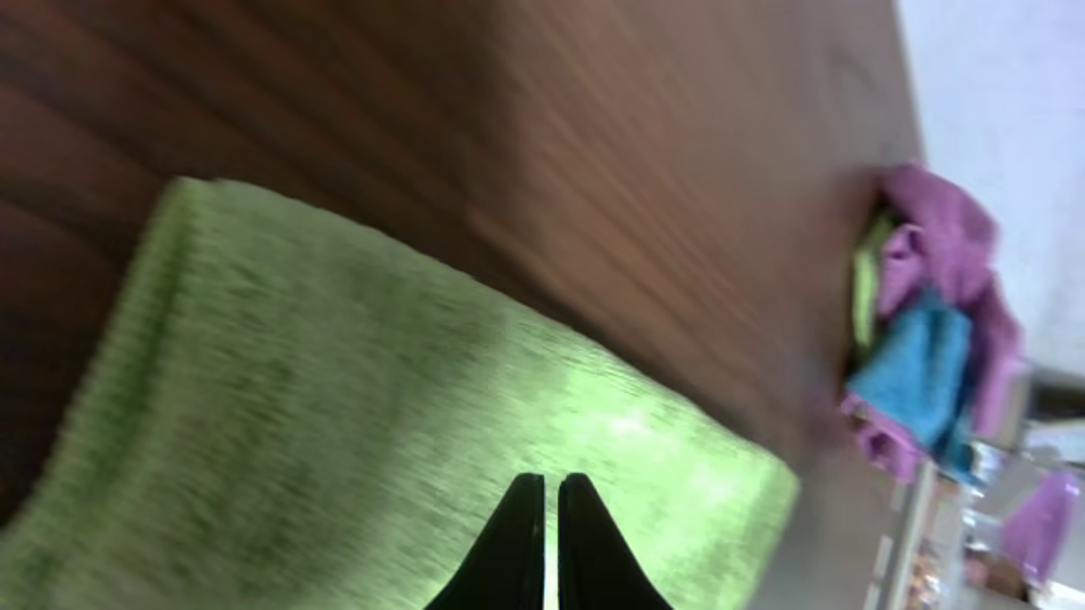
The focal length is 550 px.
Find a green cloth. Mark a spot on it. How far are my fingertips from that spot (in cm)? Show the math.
Where the fingertips would meet: pixel (542, 500), depth ≈ 9.5 cm
Green cloth: pixel (868, 253), depth ≈ 41.5 cm
Ahead = object depth - fingertip depth = 41.5 - 9.5 = 32.0 cm
Right of the fingertips ≈ 24.4 cm
Down from the fingertips ≈ -7.4 cm
Straight-line distance = √(ahead² + right² + down²) = √(32.0² + 24.4² + (-7.4)²) = 40.9 cm
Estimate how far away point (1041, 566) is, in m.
1.41
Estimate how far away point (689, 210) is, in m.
0.23
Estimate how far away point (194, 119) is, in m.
0.10
